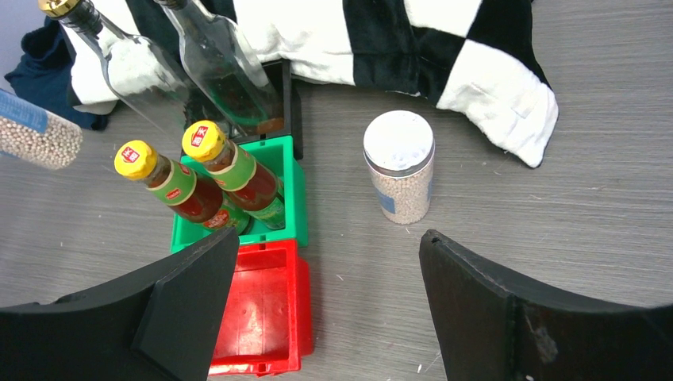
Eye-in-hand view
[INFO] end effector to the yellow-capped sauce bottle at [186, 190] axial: 12.8 cm
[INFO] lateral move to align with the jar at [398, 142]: 5.7 cm to the right
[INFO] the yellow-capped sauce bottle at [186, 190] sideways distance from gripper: 13.4 cm to the left
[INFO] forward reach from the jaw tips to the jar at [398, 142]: 12.7 cm
